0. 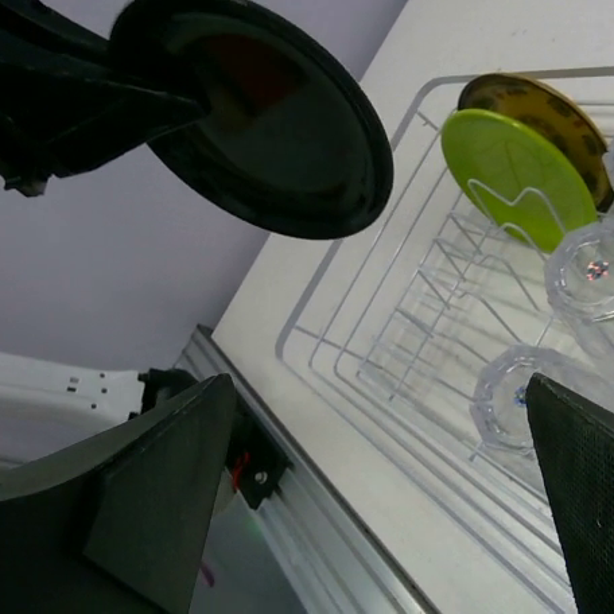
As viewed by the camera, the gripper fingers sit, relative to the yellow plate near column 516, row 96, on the left.
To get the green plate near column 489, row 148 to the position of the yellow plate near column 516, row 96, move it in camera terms 0.014 m right, 0.031 m up and 0.025 m back.
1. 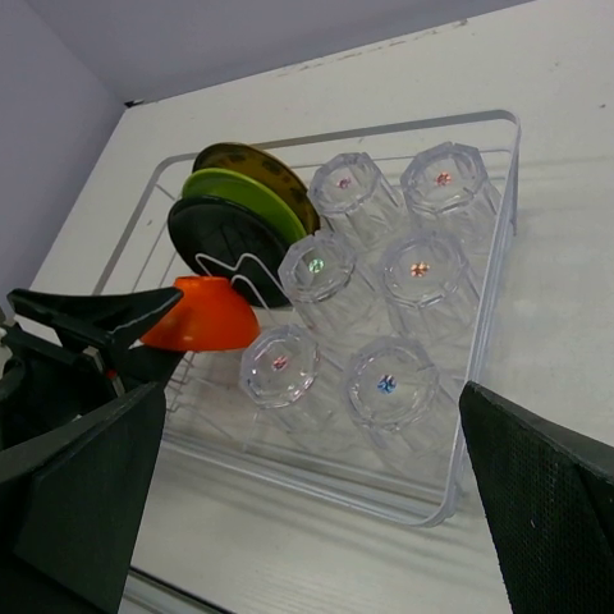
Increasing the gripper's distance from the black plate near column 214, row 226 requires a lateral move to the right.
